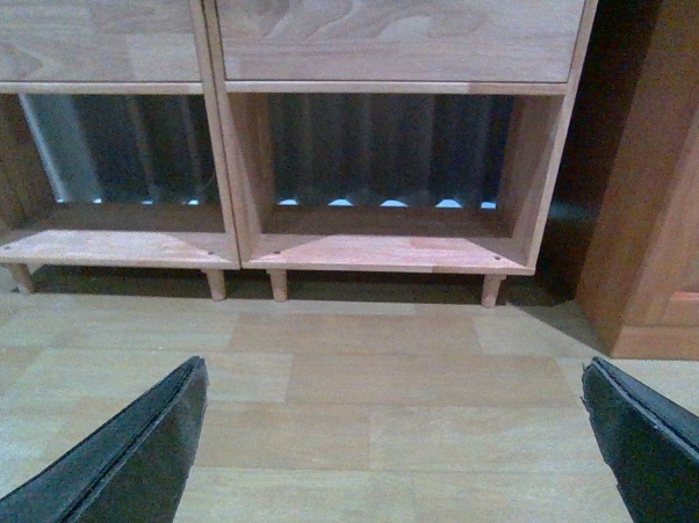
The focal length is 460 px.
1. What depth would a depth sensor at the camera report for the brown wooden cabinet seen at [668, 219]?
28.9 inches
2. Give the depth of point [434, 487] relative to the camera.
25.5 inches
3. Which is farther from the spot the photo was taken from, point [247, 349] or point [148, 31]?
point [247, 349]
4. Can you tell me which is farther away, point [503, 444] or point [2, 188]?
point [2, 188]
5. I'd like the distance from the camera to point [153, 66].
30.4 inches
